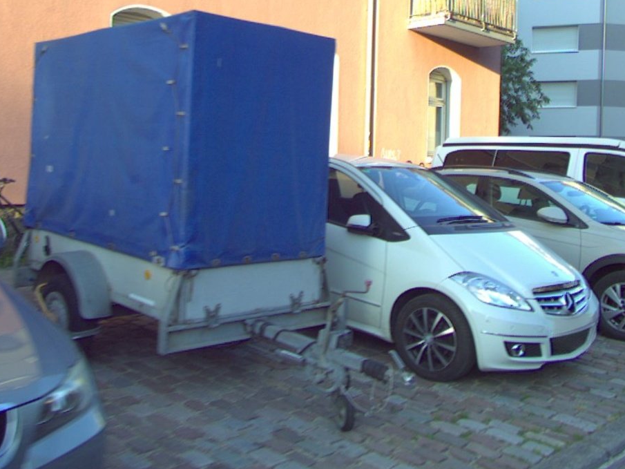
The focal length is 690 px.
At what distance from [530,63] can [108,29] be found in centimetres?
2932

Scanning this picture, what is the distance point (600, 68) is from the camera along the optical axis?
36.7m

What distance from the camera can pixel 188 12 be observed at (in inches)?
157

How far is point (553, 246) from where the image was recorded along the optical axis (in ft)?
19.5

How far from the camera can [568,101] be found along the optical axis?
3753 centimetres

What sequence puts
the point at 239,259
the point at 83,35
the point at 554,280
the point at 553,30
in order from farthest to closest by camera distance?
the point at 553,30 > the point at 554,280 > the point at 83,35 > the point at 239,259

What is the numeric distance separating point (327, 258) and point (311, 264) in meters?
0.19

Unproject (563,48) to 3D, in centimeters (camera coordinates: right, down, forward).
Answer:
(1279, -932, 3710)

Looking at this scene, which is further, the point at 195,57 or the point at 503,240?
the point at 503,240

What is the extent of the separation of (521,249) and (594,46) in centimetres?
3496

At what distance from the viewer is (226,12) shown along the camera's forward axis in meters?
4.12

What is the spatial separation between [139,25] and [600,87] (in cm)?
3647

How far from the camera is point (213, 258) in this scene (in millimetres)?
4287

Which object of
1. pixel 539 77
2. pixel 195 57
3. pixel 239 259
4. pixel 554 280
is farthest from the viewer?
pixel 539 77

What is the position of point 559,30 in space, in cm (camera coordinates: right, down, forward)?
(1269, -1035, 3738)

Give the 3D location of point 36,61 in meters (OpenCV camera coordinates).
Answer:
(-2.32, -1.39, 5.42)

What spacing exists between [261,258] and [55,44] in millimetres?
2455

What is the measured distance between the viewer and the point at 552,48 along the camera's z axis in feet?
122

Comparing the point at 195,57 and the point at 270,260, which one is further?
the point at 270,260

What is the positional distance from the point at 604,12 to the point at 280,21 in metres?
36.5

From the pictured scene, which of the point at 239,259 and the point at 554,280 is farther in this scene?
the point at 554,280

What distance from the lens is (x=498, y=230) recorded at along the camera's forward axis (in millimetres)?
5622

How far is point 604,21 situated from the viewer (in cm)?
3646
